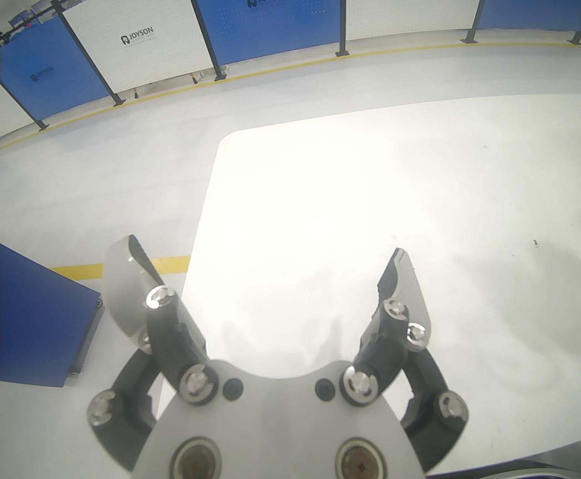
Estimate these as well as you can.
Estimate the distance between the camera and the spot at pixel x=132, y=41. [cm] 220 centimeters
Report the depth difference of the spot at pixel x=410, y=100 with respect to the spot at pixel x=236, y=348. [cm] 141 centimeters
What depth does the camera see the spot at pixel x=218, y=46 at? [cm] 232 centimeters
Does the spot at pixel x=324, y=46 sit beyond the 130 centimeters mark from the camera? yes
I'm trying to tell which is farther from the camera, the spot at pixel x=284, y=208 or the spot at pixel x=238, y=44. the spot at pixel x=238, y=44
How long would a straight line from the spot at pixel x=132, y=41 to the spot at pixel x=236, y=348 be? [cm] 343 centimeters
